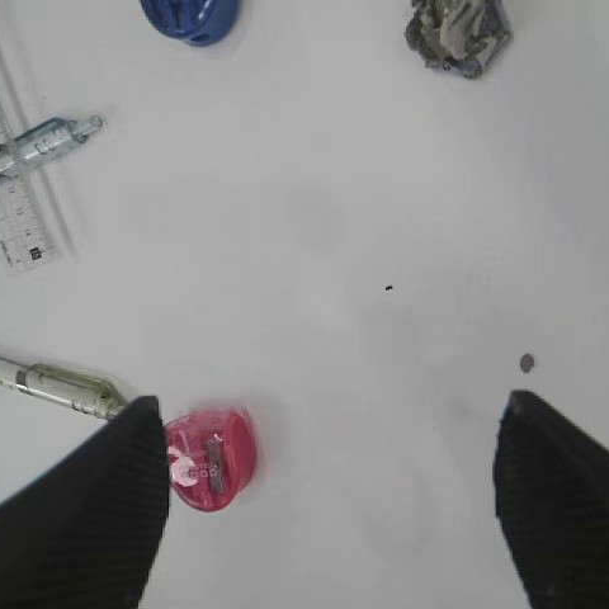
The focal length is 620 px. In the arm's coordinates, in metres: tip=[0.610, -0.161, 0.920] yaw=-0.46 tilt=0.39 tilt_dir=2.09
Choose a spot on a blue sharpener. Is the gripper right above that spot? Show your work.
Blue sharpener: at (197, 22)
Going straight down, the gripper lands at: (429, 279)
Offset right in the picture ≈ -0.090 m
Offset up in the picture ≈ 0.096 m
Picture right, in the arm's axes = (cos(yaw), sin(yaw)) = (cos(-0.46), sin(-0.46)) = (0.896, -0.444)
Picture up, in the arm's axes = (-sin(yaw), cos(yaw)) = (0.444, 0.896)
Move = offset right × picture right + offset up × picture up = -0.090 × (0.896, -0.444) + 0.096 × (0.444, 0.896) = (-0.038, 0.126) m
Target = tip + move = (0.610, -0.161) + (-0.038, 0.126) = (0.572, -0.035) m
Distance to move = √((-0.038)² + 0.126²) = 0.132 m
Lined up (within 0.02 m)? 0.132 ≥ 0.02, so no
